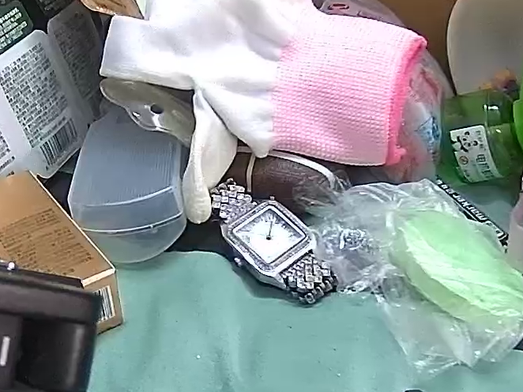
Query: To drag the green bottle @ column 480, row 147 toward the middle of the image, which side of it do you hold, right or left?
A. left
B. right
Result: A.
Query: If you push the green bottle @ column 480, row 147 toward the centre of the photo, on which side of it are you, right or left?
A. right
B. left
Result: A.
